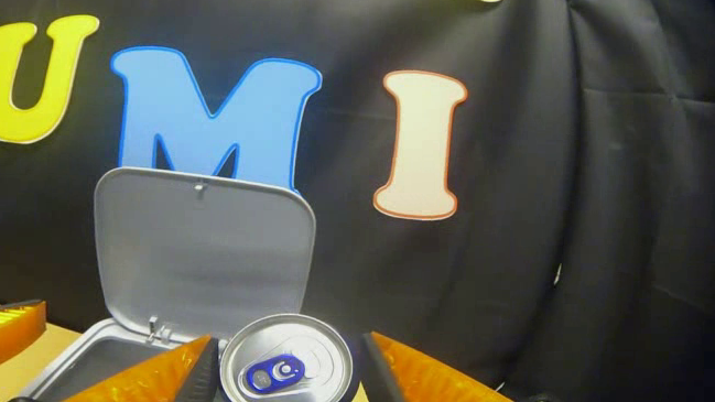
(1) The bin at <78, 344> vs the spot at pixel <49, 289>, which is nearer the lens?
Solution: The bin at <78, 344>.
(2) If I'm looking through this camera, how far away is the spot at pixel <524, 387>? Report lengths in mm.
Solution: Approx. 672 mm.
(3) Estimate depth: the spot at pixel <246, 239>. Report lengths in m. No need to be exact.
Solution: Approx. 0.27 m.
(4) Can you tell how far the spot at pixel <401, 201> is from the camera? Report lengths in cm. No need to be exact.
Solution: Approx. 61 cm.
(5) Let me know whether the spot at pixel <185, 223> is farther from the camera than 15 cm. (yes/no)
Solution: Yes.
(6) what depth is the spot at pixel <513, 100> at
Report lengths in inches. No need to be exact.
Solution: Approx. 25 in.
